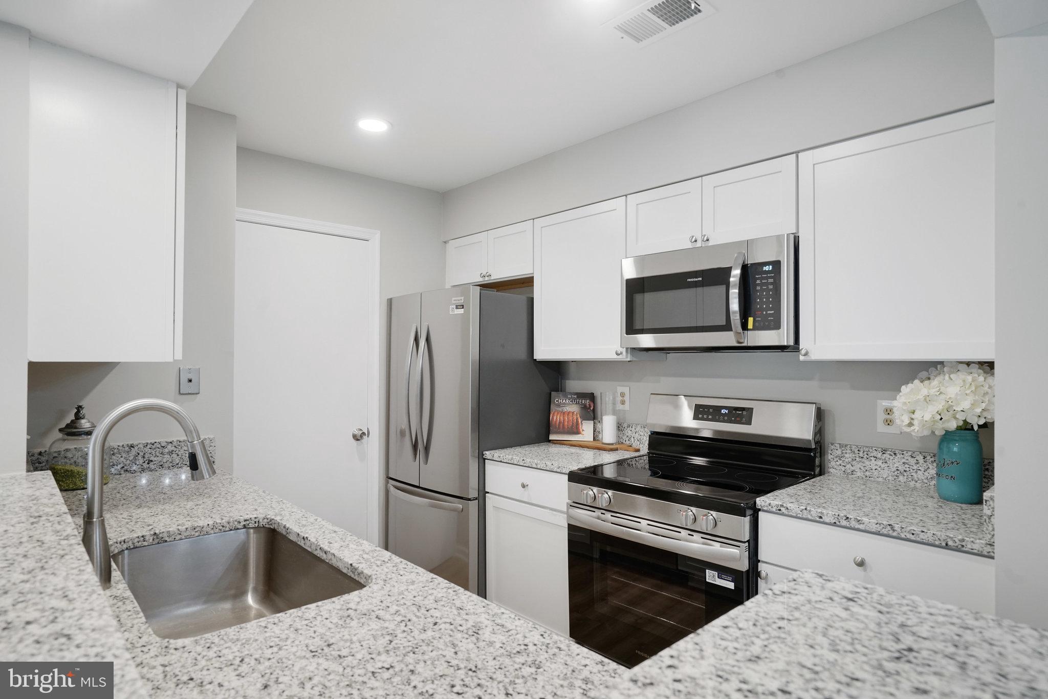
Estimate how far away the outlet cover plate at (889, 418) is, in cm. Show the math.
Endpoints: (888, 400), (888, 433)
True size ≈ 12.3 cm
Size in pixels = 433 - 400 = 33 px
Focal length ≈ 550 px
Depth = focal length × true size / size in pixels = 550 × 12.3 / 33 = 205.0 cm
